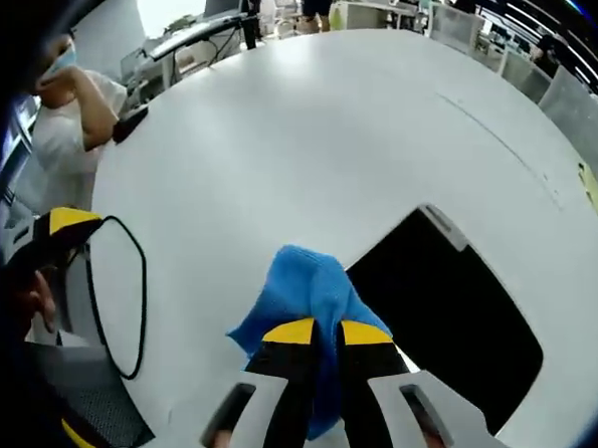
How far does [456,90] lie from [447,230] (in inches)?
13.36

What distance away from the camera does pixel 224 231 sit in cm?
17.2

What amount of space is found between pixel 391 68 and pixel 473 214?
324 mm

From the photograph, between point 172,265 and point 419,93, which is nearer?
point 172,265

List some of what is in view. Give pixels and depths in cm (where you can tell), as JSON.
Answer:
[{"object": "blue cleaning cloth", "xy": [303, 293], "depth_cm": 11.5}, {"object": "dark mirror", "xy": [455, 321]}, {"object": "white worktop", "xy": [284, 131], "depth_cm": 22.1}]

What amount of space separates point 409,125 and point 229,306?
0.27 m

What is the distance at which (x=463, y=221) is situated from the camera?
0.15 metres

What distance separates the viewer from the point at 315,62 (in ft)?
1.04

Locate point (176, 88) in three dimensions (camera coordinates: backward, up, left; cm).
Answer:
(-35.7, 30.9, 29.1)

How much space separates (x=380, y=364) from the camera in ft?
0.21

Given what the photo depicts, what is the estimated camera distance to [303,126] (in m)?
0.22

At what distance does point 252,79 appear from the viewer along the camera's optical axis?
0.996 ft

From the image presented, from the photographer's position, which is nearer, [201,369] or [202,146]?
[201,369]

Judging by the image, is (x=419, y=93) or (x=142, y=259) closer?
(x=142, y=259)

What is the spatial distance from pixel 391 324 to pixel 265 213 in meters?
0.13

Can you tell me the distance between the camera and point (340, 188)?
7.02 inches

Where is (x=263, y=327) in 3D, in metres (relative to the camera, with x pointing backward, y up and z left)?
(-0.113, -0.061, 0.022)

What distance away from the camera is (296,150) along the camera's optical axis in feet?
0.67
